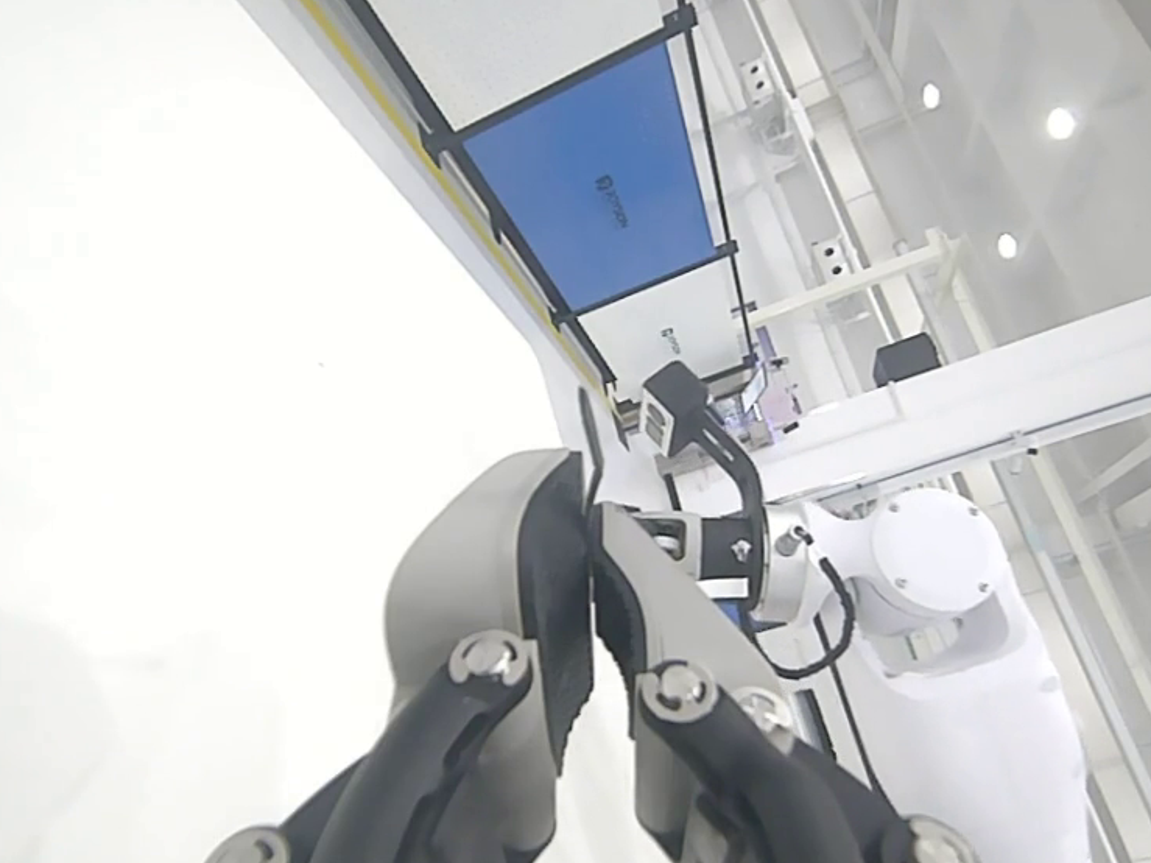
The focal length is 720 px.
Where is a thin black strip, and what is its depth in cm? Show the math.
Pixel: (679, 19)
Edge pixels: (462, 141), (694, 13)
Apparent span = √((694 − 462)² + (141 − 13)²) = 265 px
Physical span ≈ 78.7 cm
Distance = focal length × physical span ÷ apparent span = 720 × 78.7 ÷ 265 = 213.8 cm
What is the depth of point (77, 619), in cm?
19.8
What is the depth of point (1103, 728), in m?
4.61
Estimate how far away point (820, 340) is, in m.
4.91
